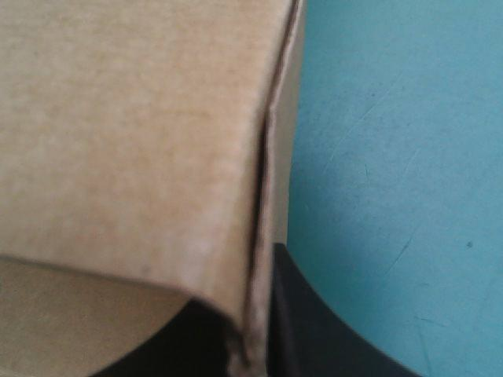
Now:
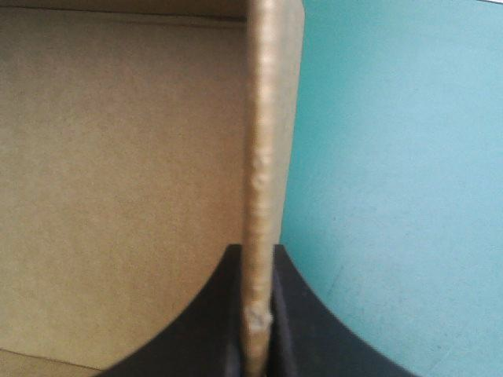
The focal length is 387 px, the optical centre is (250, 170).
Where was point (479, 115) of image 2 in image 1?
out of view
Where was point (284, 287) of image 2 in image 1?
on the gripper
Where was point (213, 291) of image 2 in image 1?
on the gripper
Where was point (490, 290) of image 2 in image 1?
[423, 36]
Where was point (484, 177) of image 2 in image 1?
out of view
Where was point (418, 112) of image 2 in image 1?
out of view
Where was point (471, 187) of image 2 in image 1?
out of view
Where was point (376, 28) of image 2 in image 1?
out of view
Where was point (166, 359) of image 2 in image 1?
on the gripper
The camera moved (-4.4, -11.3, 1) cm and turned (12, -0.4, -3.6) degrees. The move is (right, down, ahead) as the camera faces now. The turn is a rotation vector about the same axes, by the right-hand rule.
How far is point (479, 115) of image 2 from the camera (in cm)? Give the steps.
Match in image 1: out of view, so can't triangulate
Depth by eye ≈ 32.9 cm
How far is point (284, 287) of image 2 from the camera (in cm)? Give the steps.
Match in image 1: it moves with the camera, so can't triangulate
Depth by eye ≈ 9.2 cm
